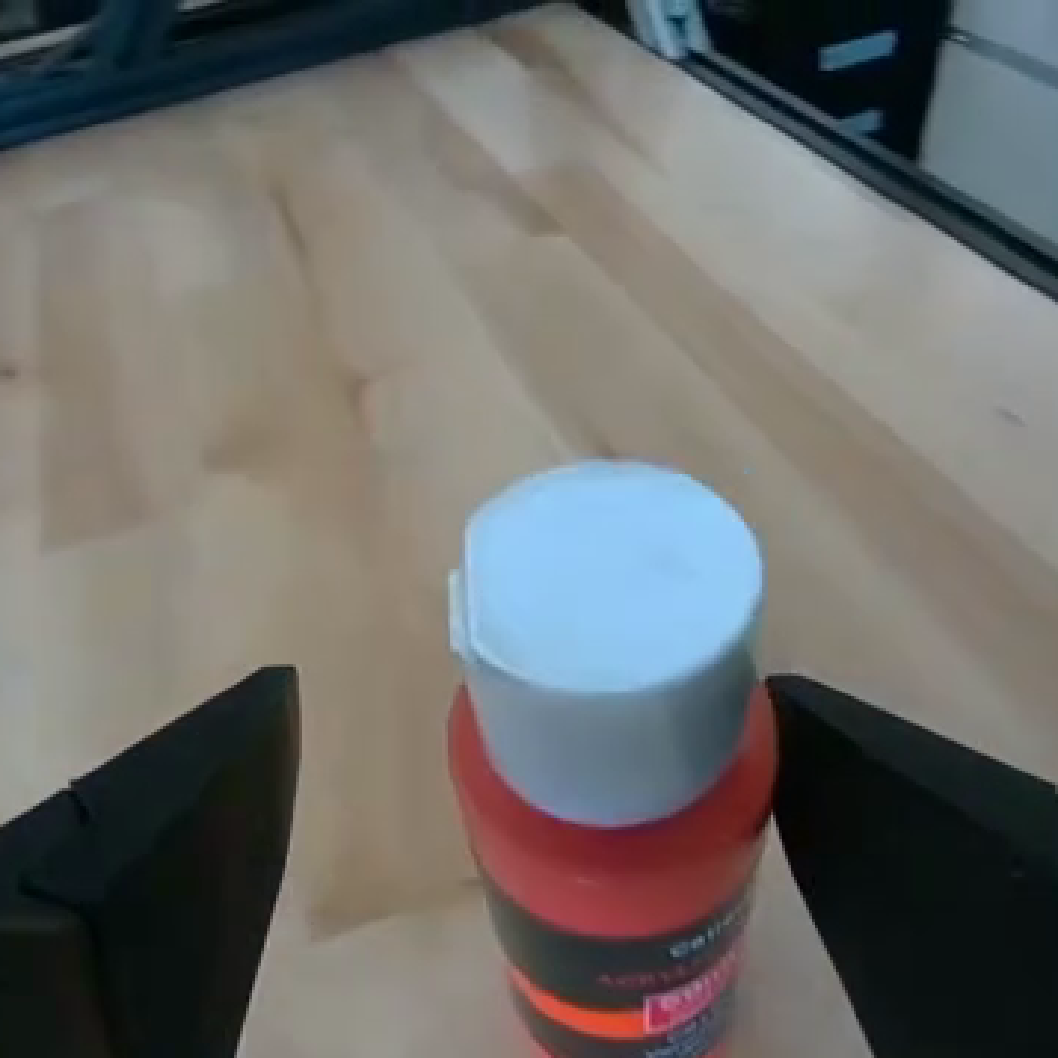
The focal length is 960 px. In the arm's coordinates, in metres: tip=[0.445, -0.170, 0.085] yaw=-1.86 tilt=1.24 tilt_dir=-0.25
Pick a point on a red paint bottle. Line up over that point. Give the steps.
Red paint bottle: pixel (614, 774)
Going straight down, the gripper lands at: (533, 709)
Error right in the picture ≈ 0.006 m
Error up in the picture ≈ -0.021 m
Picture right, in the arm's axes = (cos(yaw), sin(yaw)) = (cos(-1.86), sin(-1.86)) = (-0.285, -0.958)
Picture up, in the arm's axes = (-sin(yaw), cos(yaw)) = (0.958, -0.285)
Move = error right · picture right + error up · picture up = 0.006 · (-0.285, -0.958) + (-0.021) · (0.958, -0.285) = (-0.022, 0.000) m
New position = tip + move = (0.445, -0.170) + (-0.022, 0.000) = (0.423, -0.170) m
Length of the move = √((-0.022)² + 0.000²) = 0.022 m
Lined up already (within 0.02 m)? 0.022 ≥ 0.02, so no
